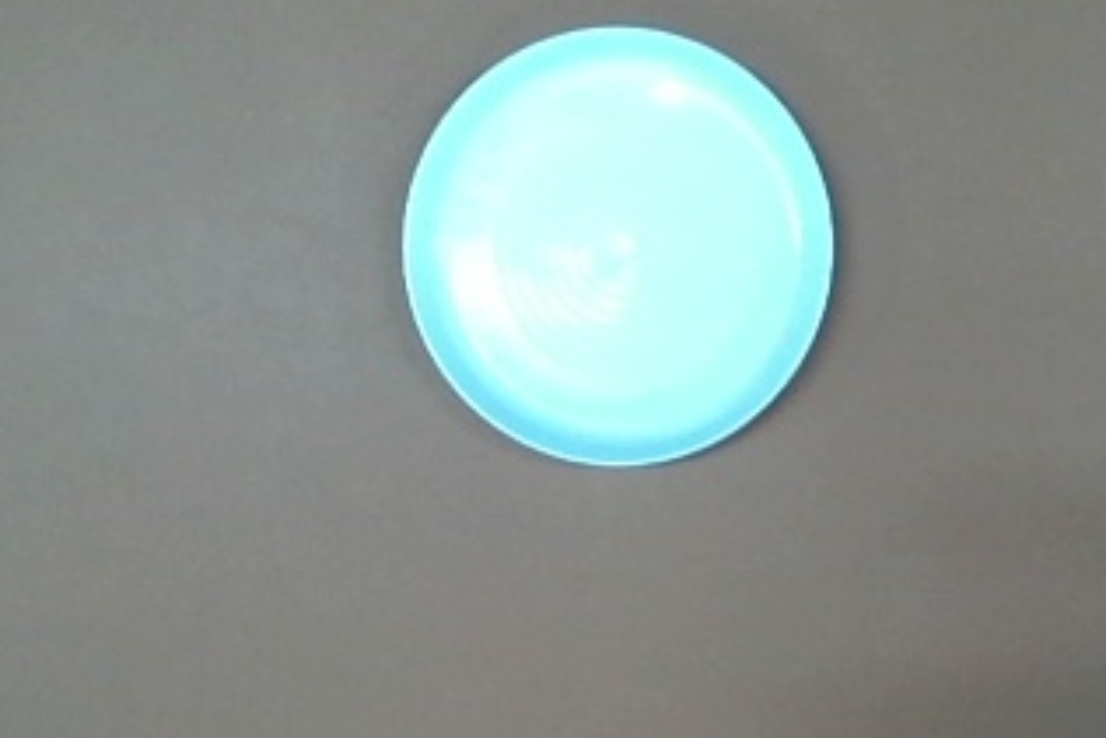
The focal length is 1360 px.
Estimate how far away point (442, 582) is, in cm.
62.2
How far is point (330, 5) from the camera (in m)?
0.59
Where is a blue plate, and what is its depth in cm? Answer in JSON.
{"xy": [621, 239], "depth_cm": 59.3}
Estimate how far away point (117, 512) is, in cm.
62.2
